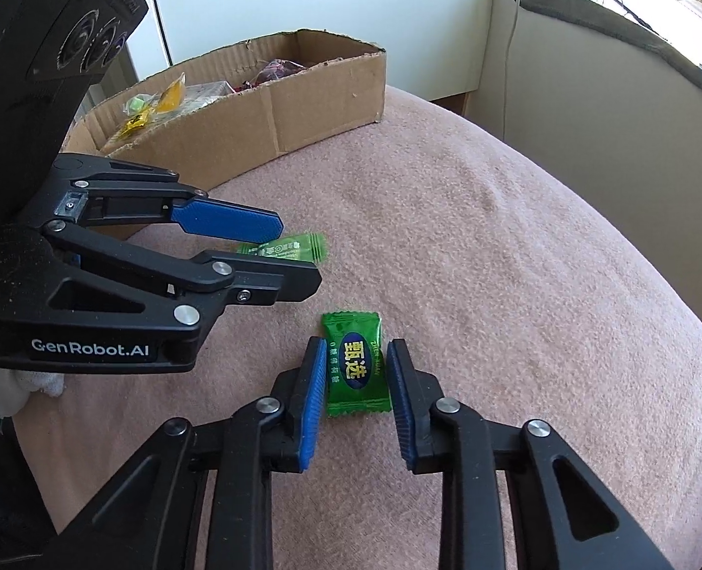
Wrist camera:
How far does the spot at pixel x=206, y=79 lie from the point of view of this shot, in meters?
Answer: about 0.241 m
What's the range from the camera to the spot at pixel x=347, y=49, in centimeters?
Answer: about 21.5 cm
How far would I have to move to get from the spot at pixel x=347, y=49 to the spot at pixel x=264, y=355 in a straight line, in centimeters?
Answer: about 25.8 cm
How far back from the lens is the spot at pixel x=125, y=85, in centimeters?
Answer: about 28.0 cm
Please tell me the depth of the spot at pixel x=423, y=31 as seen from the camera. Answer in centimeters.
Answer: about 37.6 cm
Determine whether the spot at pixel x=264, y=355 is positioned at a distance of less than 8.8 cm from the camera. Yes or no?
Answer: no
